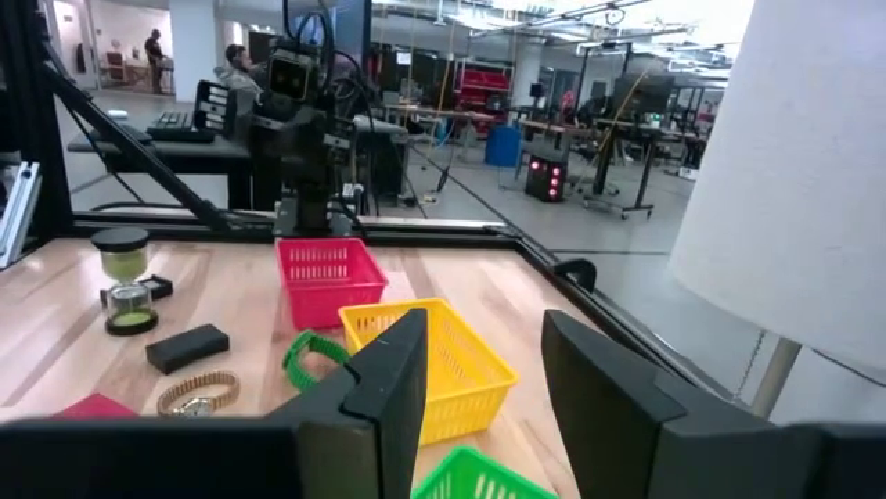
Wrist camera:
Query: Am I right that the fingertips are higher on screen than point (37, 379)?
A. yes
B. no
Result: A. yes
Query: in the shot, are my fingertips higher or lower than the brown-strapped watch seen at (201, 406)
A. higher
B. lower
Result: A. higher
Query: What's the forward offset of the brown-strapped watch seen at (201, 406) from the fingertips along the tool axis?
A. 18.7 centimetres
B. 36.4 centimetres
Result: A. 18.7 centimetres
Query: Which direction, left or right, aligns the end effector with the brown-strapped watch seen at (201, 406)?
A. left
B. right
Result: A. left
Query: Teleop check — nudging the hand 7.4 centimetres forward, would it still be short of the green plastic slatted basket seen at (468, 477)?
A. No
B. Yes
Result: B. Yes
